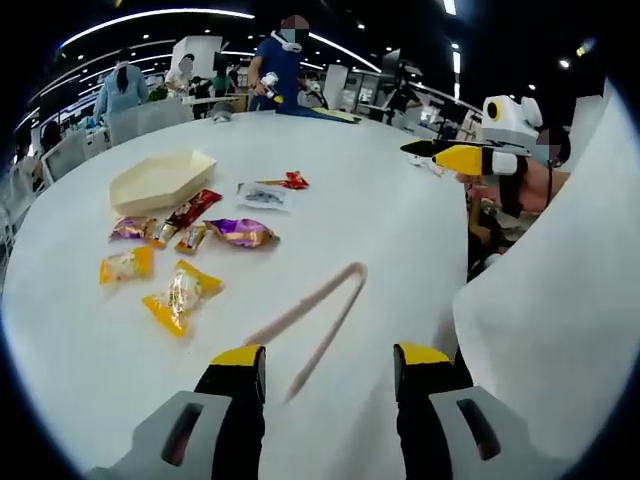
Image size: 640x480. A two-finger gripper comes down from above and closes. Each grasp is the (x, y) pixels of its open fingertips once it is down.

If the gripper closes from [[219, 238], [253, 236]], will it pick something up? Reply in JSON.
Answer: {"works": false, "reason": "too_narrow"}

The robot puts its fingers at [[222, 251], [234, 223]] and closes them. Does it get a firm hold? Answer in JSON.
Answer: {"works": true}

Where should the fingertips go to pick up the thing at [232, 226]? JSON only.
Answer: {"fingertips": [[201, 238], [279, 238]]}

